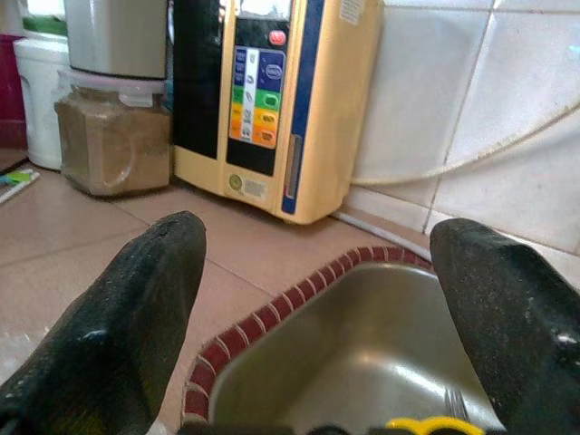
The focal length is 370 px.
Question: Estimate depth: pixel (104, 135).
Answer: About 401mm from the camera.

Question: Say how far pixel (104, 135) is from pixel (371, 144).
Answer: I get 333mm.

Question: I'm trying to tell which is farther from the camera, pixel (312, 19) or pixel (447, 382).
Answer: The more distant is pixel (447, 382).

